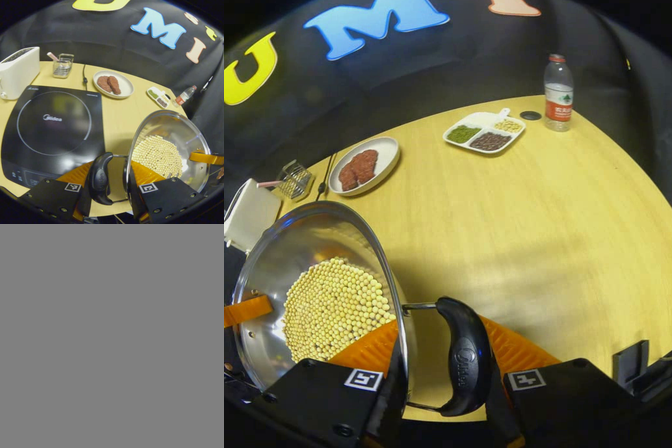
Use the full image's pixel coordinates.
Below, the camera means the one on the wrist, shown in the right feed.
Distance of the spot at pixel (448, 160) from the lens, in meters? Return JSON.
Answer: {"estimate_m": 0.415}
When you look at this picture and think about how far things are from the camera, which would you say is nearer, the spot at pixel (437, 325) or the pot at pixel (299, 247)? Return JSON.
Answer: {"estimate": "pot at pixel (299, 247)"}
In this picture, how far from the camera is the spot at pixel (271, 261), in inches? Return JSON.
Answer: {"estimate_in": 7.6}
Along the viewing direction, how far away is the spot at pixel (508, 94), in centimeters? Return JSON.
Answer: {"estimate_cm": 51.7}
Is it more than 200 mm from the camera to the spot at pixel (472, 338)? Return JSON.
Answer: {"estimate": false}
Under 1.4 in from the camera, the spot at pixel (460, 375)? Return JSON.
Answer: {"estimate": false}
